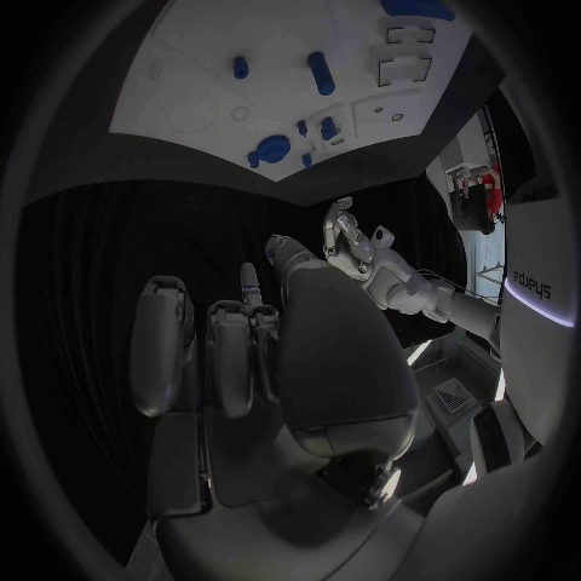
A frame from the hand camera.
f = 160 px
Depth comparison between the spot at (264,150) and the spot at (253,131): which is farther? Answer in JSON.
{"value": "spot at (264,150)"}
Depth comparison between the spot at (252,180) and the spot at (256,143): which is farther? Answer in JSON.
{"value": "spot at (252,180)"}
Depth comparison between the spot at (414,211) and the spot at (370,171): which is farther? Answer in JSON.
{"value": "spot at (414,211)"}
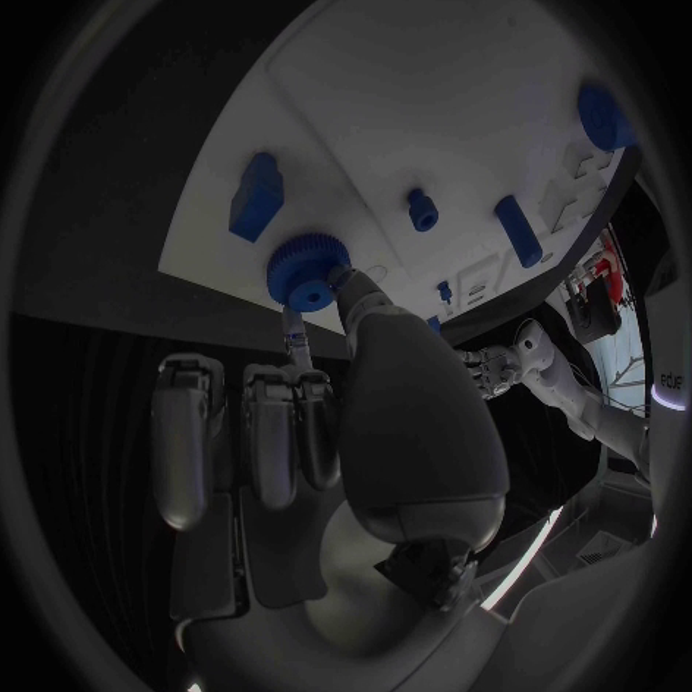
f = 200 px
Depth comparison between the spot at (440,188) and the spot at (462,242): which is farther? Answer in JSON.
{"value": "spot at (462,242)"}
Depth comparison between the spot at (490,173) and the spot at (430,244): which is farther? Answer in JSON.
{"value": "spot at (430,244)"}
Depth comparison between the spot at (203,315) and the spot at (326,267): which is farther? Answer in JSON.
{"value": "spot at (203,315)"}
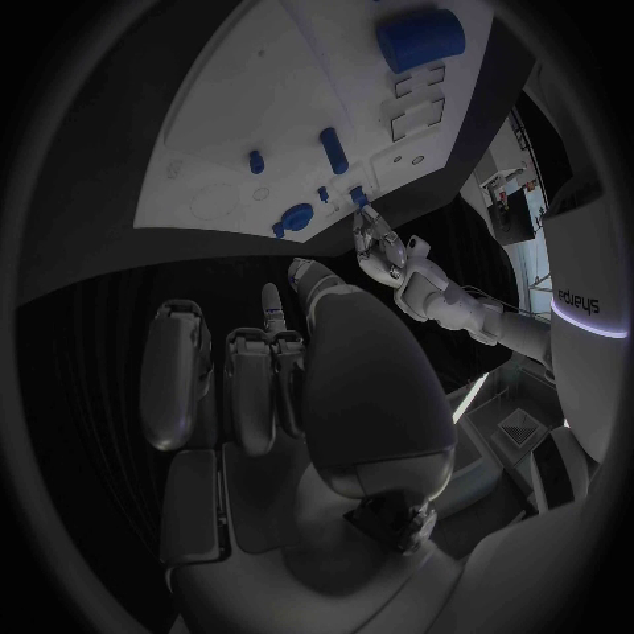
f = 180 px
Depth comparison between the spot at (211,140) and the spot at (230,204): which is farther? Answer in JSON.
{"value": "spot at (230,204)"}
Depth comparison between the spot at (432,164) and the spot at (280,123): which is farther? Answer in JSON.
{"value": "spot at (432,164)"}
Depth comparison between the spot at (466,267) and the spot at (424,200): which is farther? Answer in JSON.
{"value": "spot at (466,267)"}
